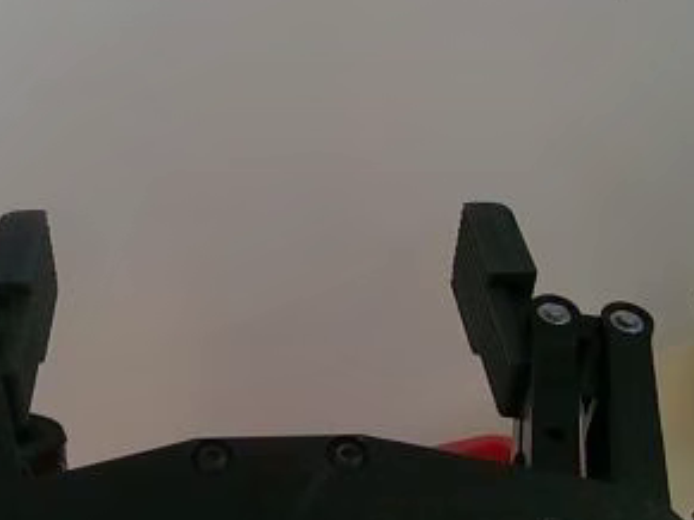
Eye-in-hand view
Who is nearer to the camera, the point at (416, 294) or the point at (239, 125)? the point at (239, 125)
Between the point at (556, 170) and the point at (232, 320), which is at greater depth? the point at (556, 170)
The point at (304, 53) — depth? 51.7 centimetres
The point at (17, 101) vs the point at (251, 282): is the first one farther from the camera? no
Any idea how far the point at (556, 170) is from the point at (304, 53)? 19.9 centimetres
